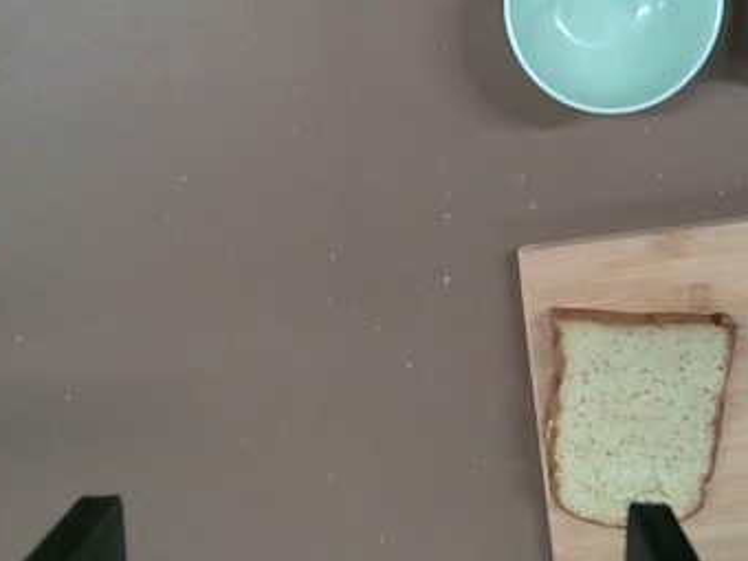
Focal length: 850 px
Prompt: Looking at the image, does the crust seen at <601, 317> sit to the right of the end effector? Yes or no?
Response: Yes.

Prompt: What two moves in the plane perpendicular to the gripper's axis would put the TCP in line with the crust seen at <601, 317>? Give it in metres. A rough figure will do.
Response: 0.12 m to the right; 0.05 m down.

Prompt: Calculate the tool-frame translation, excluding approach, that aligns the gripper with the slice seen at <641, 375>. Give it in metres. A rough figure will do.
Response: 0.14 m to the right; 0.08 m down.

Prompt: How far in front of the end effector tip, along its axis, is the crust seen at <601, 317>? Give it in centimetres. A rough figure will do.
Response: 36 cm.

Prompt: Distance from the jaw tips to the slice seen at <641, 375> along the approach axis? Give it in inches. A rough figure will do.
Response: 14 in.

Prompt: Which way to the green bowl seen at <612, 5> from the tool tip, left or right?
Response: Right.

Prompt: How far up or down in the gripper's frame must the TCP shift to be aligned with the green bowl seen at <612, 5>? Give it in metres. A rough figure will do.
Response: 0.14 m up.

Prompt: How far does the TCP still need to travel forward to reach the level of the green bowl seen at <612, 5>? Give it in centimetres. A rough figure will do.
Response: 36 cm.

